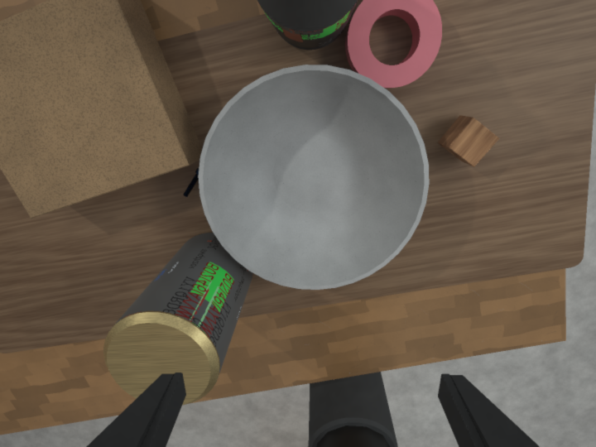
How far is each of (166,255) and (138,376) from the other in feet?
0.416

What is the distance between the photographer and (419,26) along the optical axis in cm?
22.2

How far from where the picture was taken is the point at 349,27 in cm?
22.4

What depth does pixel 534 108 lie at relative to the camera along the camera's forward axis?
0.830 ft

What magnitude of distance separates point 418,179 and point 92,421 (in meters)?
1.834

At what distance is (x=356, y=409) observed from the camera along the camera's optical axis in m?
0.350

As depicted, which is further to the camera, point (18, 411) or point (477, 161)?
point (18, 411)

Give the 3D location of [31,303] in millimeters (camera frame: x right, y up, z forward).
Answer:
(-252, -75, 333)

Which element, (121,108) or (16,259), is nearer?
(121,108)

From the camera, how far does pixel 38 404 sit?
38.1 centimetres

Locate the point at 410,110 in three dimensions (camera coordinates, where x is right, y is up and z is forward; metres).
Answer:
(0.082, 0.082, 0.258)

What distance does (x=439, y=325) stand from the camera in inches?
12.68

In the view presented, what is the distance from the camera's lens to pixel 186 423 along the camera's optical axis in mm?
1497

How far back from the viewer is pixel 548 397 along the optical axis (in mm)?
1358

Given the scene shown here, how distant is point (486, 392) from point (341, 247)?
56.58 inches

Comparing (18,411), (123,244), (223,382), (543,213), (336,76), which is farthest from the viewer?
(18,411)

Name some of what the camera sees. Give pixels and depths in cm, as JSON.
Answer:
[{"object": "box", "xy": [86, 103], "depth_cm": 22.9}, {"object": "bowl", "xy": [314, 177], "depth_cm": 27.4}, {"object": "block", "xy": [468, 140], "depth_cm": 24.0}, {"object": "can", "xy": [180, 321], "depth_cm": 18.8}, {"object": "bolt", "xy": [192, 184], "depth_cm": 28.0}]

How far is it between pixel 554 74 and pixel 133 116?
287 mm
